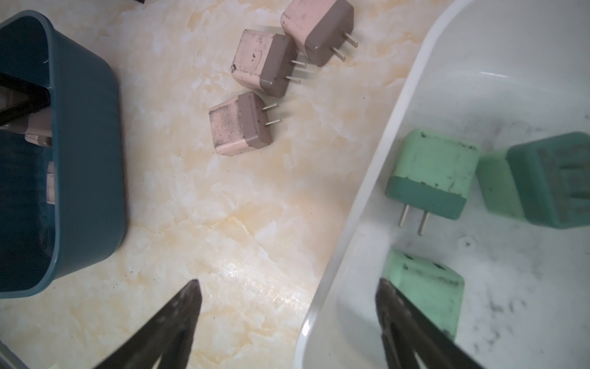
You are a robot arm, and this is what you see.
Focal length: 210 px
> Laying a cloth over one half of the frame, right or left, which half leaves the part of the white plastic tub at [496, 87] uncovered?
left
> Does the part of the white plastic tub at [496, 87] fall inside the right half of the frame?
yes
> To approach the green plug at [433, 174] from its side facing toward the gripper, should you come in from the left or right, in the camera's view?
left
